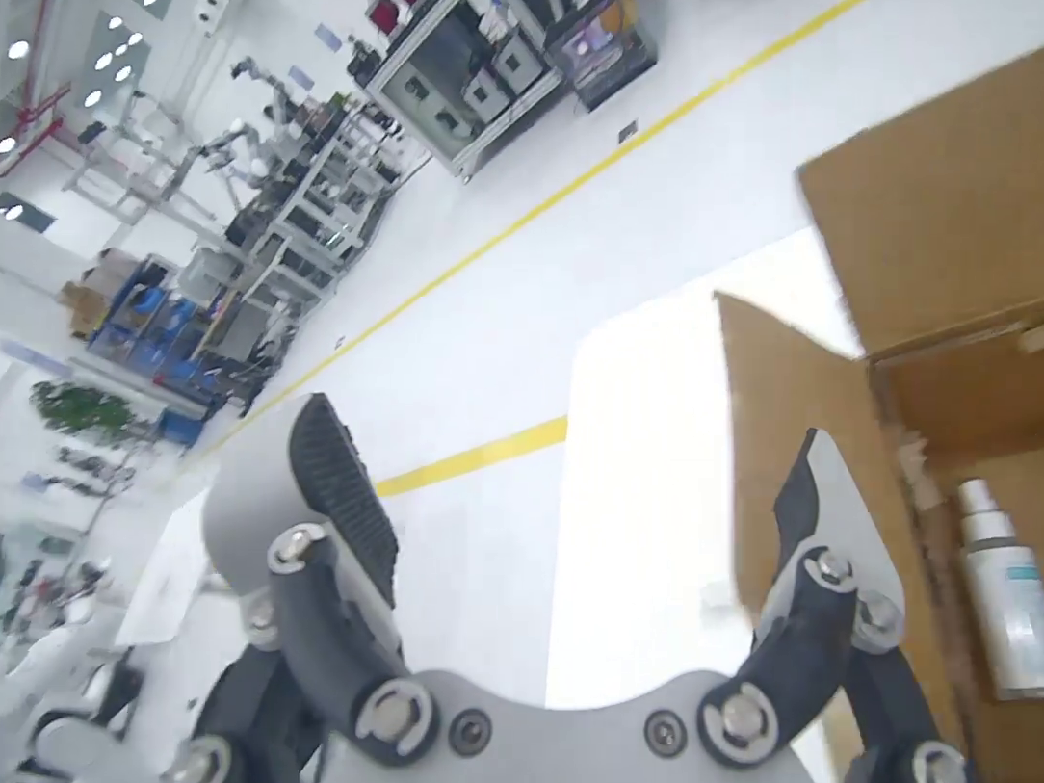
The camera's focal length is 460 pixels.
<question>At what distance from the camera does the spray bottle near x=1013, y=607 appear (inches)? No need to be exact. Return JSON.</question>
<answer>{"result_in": 10}</answer>
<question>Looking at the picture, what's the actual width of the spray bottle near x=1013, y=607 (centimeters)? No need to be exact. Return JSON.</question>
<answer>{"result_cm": 4}</answer>
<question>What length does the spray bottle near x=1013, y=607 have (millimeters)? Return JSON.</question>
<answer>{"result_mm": 142}</answer>
